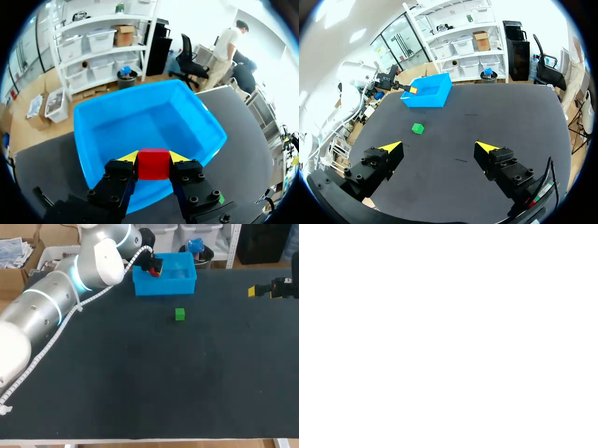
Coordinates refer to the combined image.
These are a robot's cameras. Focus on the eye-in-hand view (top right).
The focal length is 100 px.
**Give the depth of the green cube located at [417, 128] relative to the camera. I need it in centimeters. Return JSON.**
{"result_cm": 34.7}

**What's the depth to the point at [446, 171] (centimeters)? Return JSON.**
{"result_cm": 23.4}

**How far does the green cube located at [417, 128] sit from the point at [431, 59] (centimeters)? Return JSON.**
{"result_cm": 359.2}

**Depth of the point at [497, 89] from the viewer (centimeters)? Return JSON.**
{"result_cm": 36.7}

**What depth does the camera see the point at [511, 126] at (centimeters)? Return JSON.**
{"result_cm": 24.4}

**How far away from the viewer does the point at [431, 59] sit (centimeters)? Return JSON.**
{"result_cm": 335.9}

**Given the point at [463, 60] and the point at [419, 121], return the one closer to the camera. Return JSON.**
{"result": "point at [419, 121]"}

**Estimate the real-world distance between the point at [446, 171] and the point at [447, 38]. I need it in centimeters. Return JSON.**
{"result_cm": 193.9}

